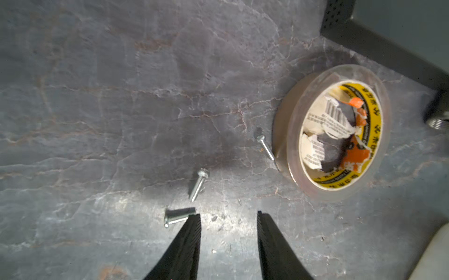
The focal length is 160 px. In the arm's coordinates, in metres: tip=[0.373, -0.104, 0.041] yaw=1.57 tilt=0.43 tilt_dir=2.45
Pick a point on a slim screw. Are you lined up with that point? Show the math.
Slim screw: at (203, 173)
Going straight down, the gripper lands at: (216, 200)
Offset right in the picture ≈ -0.009 m
Offset up in the picture ≈ 0.022 m
Picture right, in the arm's axes = (cos(yaw), sin(yaw)) = (cos(1.57), sin(1.57)) = (0.001, 1.000)
Picture up, in the arm's axes = (-sin(yaw), cos(yaw)) = (-1.000, 0.001)
Move = offset right · picture right + offset up · picture up = -0.009 · (0.001, 1.000) + 0.022 · (-1.000, 0.001) = (-0.022, -0.009) m
Target = tip + move = (0.373, -0.104) + (-0.022, -0.009) = (0.351, -0.113) m
Distance to move = √((-0.022)² + (-0.009)²) = 0.024 m
Lined up (within 0.02 m)? 0.024 ≥ 0.02, so no
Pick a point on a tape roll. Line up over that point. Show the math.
Tape roll: at (332, 186)
Going straight down, the gripper lands at: (216, 200)
Offset right in the picture ≈ 0.094 m
Offset up in the picture ≈ 0.006 m
Picture right, in the arm's axes = (cos(yaw), sin(yaw)) = (cos(1.57), sin(1.57)) = (0.001, 1.000)
Picture up, in the arm's axes = (-sin(yaw), cos(yaw)) = (-1.000, 0.001)
Move = offset right · picture right + offset up · picture up = 0.094 · (0.001, 1.000) + 0.006 · (-1.000, 0.001) = (-0.006, 0.094) m
Target = tip + move = (0.373, -0.104) + (-0.006, 0.094) = (0.367, -0.010) m
Distance to move = √((-0.006)² + 0.094²) = 0.094 m
Lined up already (within 0.02 m)? 0.094 ≥ 0.02, so no
